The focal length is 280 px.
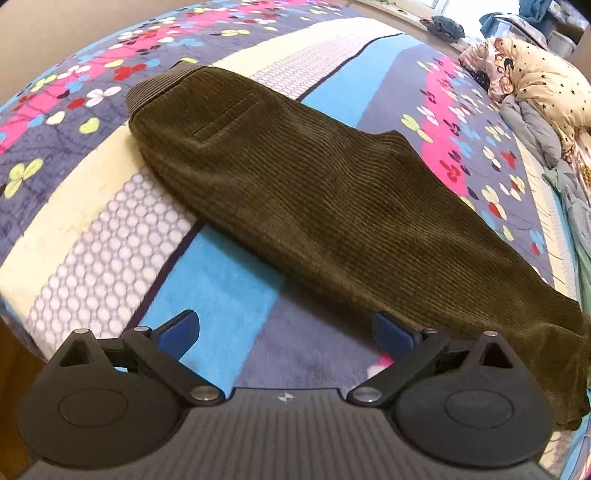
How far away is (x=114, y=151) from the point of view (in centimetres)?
28.1

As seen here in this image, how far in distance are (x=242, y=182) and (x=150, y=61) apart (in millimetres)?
415

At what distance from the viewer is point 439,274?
287 millimetres

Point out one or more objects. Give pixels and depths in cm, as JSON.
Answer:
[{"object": "brown corduroy pants", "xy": [314, 192], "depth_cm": 29.0}]

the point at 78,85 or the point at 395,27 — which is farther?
the point at 395,27

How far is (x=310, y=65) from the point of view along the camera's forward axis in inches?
19.85

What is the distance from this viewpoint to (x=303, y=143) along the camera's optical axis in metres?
0.308

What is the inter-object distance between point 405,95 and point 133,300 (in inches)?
26.34

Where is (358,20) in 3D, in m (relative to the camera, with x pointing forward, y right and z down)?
(0.928, 0.331, -1.059)

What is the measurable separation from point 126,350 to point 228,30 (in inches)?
30.84

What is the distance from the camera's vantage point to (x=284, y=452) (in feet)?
0.138

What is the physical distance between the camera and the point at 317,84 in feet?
1.503

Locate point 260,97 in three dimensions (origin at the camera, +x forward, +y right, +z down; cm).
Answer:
(30.5, -3.5, -18.5)

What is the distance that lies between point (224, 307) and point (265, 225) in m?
0.083

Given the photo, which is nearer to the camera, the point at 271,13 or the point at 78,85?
the point at 78,85

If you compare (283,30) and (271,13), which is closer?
(283,30)

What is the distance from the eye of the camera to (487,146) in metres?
0.561

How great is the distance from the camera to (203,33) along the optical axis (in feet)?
1.710
